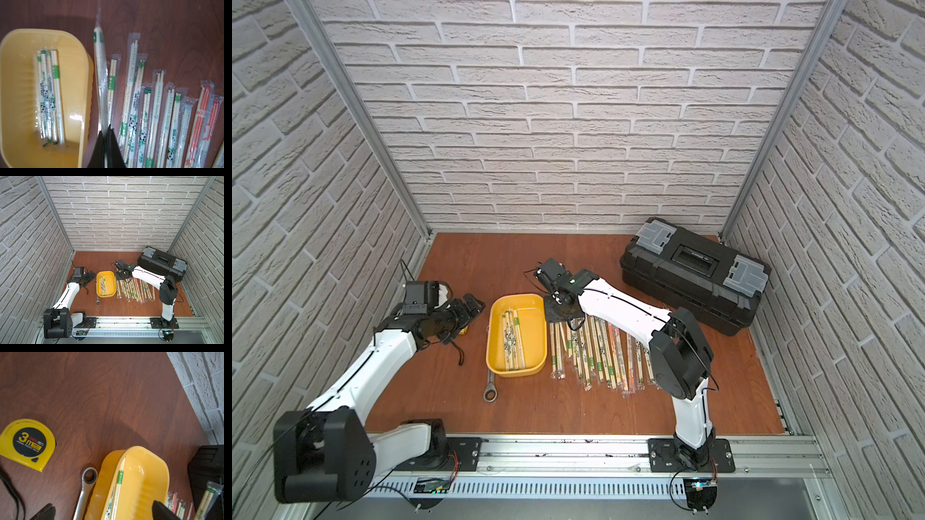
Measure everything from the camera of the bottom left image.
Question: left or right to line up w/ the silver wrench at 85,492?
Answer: From the hand's current position, the silver wrench at 85,492 is to the left.

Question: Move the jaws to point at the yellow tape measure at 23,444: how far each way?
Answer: Lining up the fingers on the yellow tape measure at 23,444 means moving them 100 millimeters left and 32 millimeters up.

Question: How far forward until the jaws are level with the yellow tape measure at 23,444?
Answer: The approach depth from the fingertips to the yellow tape measure at 23,444 is about 50 millimeters.

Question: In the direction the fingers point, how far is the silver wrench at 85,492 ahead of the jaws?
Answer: For the fingertips to be even with the silver wrench at 85,492, the arm must advance 72 millimeters.

